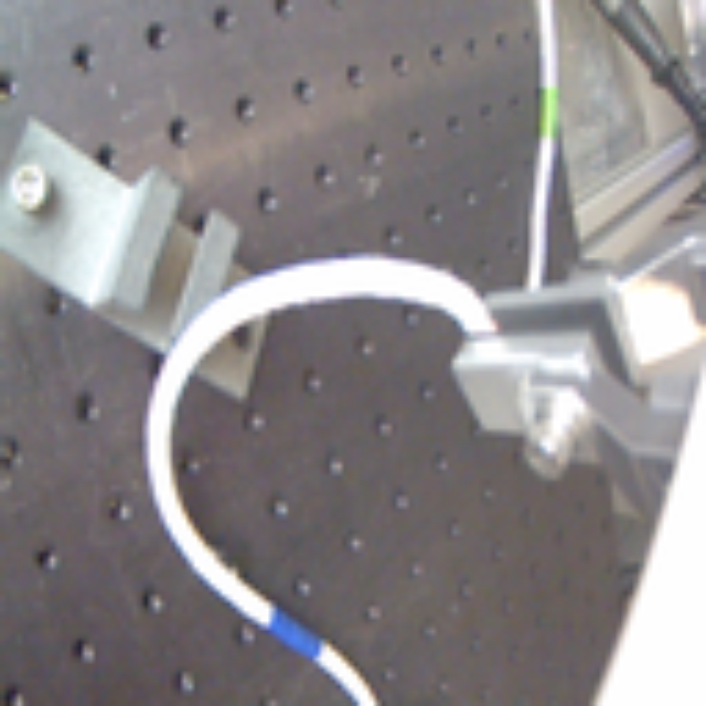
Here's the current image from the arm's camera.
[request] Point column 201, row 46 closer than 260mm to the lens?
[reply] Yes
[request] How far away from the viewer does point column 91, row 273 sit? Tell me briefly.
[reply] The depth of point column 91, row 273 is 146mm.
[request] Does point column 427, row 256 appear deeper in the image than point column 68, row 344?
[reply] Yes
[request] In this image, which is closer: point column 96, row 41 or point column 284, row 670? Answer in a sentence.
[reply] Looking at point column 96, row 41 and point column 284, row 670, what sits nearer the lens is point column 96, row 41.
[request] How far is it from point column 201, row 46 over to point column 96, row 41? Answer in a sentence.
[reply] The 3D distance between point column 201, row 46 and point column 96, row 41 comes to 34mm.
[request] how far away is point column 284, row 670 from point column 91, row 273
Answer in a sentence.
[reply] Point column 91, row 273 and point column 284, row 670 sit about 116mm from each other.
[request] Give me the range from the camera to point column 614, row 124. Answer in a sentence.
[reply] The camera sees point column 614, row 124 at a depth of 593mm.
